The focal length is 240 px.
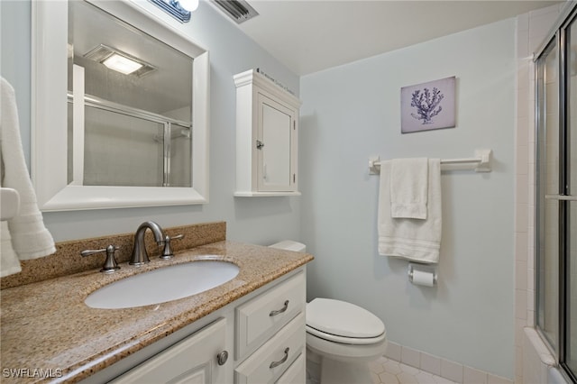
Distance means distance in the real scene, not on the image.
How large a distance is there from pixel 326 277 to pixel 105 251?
1509 mm

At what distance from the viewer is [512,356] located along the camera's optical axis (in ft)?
4.43

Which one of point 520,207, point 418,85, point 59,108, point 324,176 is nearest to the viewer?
point 59,108

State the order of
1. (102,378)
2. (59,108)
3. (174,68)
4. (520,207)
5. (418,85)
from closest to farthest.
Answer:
(102,378), (59,108), (174,68), (520,207), (418,85)

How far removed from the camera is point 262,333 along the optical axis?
763mm

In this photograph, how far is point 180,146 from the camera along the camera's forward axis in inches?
44.7

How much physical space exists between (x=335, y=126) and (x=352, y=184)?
18.5 inches

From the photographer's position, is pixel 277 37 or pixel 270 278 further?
pixel 277 37

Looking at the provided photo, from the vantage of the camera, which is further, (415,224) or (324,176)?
(324,176)

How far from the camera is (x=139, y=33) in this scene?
990mm

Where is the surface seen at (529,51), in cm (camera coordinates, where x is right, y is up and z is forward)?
(132, 77, 133)

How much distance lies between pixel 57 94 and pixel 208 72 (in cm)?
63

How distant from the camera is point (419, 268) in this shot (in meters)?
1.54

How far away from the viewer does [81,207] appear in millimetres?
802

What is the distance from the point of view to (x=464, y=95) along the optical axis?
1476mm

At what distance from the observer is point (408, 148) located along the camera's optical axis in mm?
1622

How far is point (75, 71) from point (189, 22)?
596 mm

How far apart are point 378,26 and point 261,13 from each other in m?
0.68

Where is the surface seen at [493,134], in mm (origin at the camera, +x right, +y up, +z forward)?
(1181, 330, 1404)

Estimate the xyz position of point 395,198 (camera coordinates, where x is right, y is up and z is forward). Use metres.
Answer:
(0.69, -0.04, 1.58)

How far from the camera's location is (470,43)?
4.81 feet

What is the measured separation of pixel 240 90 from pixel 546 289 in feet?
6.27
